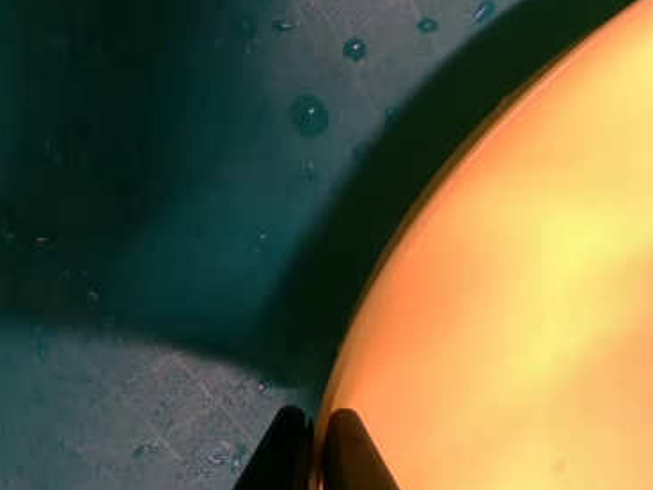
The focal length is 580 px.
> How far forward must the end effector still travel before its fingertips draw even with the plate at x=634, y=268?
0.023 m
> With respect to the gripper, is the plate at x=634, y=268 located on the left or on the right?
Right
> need the TCP aimed at the plate at x=634, y=268, camera frame up or down?
Up
